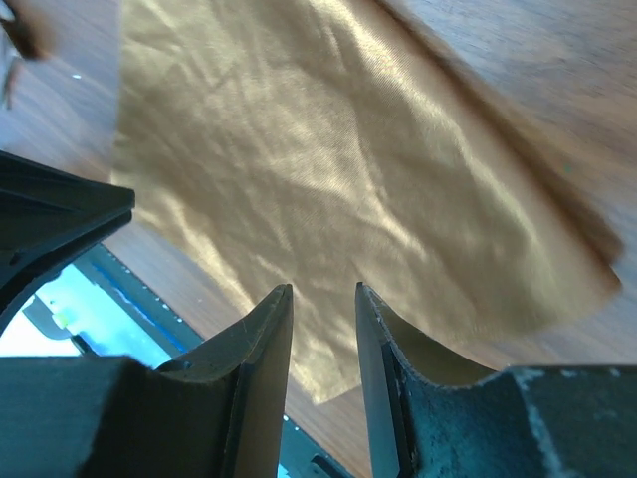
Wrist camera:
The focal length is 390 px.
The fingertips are 5 centimeters off the tabletop.
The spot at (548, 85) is 0 centimeters above the tabletop.
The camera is 14 centimeters above the tabletop.
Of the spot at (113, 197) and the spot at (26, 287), the spot at (26, 287) is higher.
